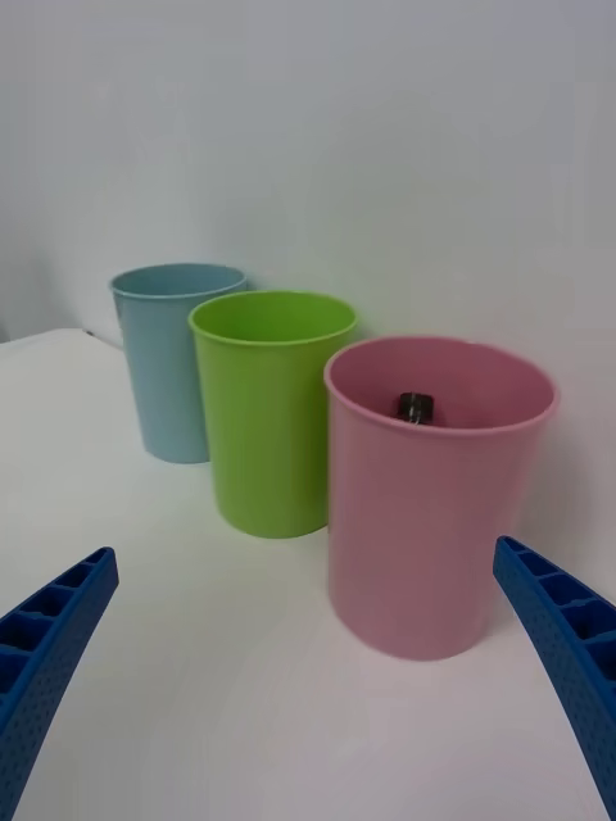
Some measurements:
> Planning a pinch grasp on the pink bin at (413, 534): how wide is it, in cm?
about 13.5 cm
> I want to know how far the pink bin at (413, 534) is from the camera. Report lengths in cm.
about 34.0 cm
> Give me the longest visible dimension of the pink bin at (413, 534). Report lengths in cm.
about 26.1 cm
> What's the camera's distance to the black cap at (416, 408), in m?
about 0.451 m
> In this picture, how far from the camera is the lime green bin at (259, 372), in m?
about 0.431 m
